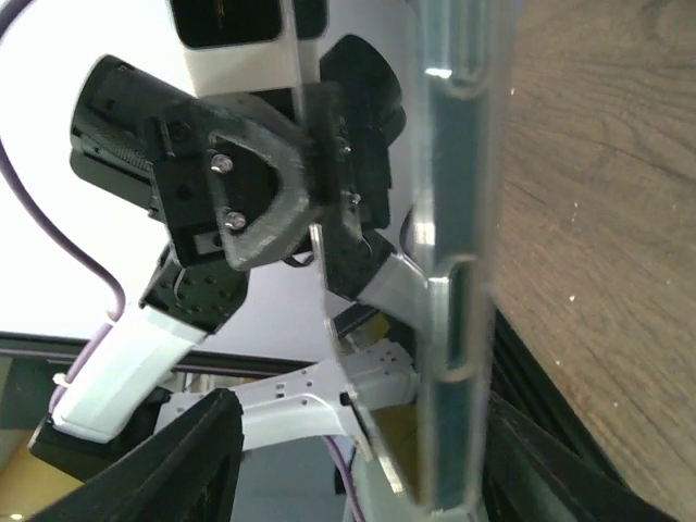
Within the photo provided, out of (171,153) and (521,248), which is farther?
(521,248)

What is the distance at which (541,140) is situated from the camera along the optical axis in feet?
1.359

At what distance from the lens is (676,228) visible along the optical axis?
263 mm

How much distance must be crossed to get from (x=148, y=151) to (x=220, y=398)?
11.9 centimetres

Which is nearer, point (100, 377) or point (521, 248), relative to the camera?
point (100, 377)

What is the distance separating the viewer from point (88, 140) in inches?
8.61

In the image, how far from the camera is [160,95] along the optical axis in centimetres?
22.5

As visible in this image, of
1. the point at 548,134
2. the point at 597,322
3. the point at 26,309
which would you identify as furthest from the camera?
the point at 26,309

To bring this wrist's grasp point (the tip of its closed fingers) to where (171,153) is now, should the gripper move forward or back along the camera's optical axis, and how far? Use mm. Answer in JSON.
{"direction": "forward", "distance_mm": 67}

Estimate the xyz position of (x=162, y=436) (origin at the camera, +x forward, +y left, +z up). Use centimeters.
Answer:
(6.9, 3.0, -2.9)

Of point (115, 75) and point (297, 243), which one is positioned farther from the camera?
point (115, 75)

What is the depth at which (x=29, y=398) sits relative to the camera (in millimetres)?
793

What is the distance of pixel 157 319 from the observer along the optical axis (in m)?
0.293

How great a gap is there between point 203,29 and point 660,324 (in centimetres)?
30.2

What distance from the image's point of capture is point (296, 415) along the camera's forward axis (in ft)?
1.275

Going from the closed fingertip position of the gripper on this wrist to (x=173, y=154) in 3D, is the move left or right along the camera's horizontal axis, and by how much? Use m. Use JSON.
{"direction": "left", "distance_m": 0.068}

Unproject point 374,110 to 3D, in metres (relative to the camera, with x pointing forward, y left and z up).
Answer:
(0.202, -0.014, 0.072)

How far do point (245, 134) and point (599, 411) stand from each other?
0.313 meters

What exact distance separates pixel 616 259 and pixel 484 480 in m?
0.281

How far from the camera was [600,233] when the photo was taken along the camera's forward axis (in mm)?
324

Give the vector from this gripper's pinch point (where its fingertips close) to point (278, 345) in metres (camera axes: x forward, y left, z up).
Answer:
(0.683, 0.124, -0.120)

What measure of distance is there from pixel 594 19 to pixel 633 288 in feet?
0.785

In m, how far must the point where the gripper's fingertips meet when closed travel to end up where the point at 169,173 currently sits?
0.125

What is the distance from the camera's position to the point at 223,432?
0.285 ft

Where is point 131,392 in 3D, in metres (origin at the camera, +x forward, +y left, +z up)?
(0.328, 0.167, -0.102)

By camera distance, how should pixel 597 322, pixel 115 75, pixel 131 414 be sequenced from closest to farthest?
pixel 115 75, pixel 597 322, pixel 131 414

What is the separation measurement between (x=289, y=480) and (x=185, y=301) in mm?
3444
